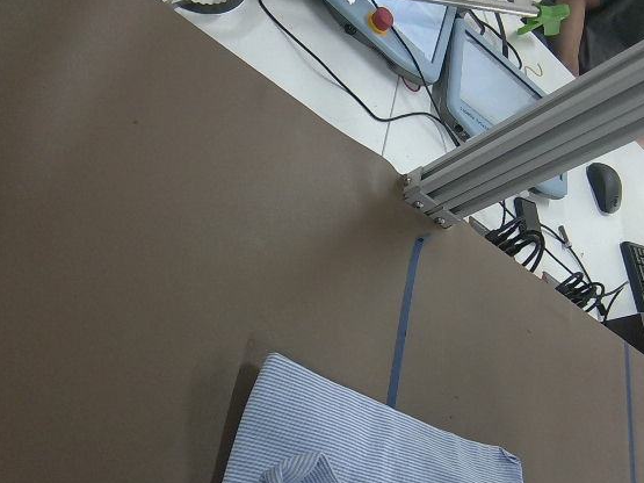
> For this image, is the camera closer to the surface at 139,452 or not, when compared with the aluminium post located at 541,128?
Yes.
> Nearer to camera: the surface at 334,195, or the surface at 254,59?
The surface at 334,195.
> What distance is there between the surface at 389,243 and the aluminium post located at 541,128 in cm?
16.6 cm.
> How far back from the surface at 110,470 is the surface at 583,26 along the optical axis in cm?
99.3 cm.
> Find the distance between the surface at 641,262 and the camera. Measure in cm.
106.6 cm.
> Quick one: depth of the surface at 389,243 in cm?
51.2 cm.
